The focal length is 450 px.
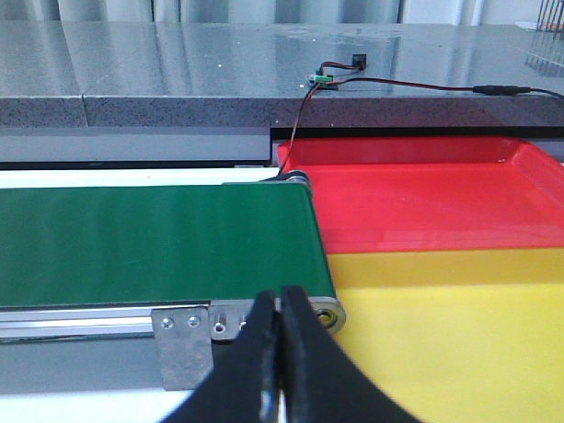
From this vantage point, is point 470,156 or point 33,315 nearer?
point 33,315

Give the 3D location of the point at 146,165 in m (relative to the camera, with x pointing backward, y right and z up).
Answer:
(-0.585, -0.175, 0.060)

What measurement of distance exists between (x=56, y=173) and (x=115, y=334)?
36.1 cm

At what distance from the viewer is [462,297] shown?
0.368 meters

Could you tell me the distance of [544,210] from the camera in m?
0.496

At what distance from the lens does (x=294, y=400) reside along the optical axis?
76mm

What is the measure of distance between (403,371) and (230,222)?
0.522ft

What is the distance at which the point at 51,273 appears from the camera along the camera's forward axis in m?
0.287

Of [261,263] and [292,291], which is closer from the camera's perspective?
[292,291]

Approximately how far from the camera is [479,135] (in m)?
0.575

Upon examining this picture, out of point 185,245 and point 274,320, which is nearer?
point 274,320

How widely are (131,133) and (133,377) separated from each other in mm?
342

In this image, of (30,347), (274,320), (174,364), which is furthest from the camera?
(30,347)

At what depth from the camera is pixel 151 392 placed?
0.294 m

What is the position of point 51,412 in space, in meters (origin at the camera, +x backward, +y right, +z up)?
(-0.281, -0.142, -0.123)

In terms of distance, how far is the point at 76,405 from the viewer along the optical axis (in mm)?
286

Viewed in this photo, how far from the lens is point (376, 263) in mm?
372

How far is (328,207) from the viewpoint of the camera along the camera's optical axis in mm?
490

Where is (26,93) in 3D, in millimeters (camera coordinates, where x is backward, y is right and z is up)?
(-529, -299, 138)

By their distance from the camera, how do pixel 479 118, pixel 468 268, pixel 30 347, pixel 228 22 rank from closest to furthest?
pixel 30 347 → pixel 468 268 → pixel 479 118 → pixel 228 22

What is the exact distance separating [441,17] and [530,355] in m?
0.935

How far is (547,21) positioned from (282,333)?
110.5 centimetres

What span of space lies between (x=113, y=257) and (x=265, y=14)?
887 mm
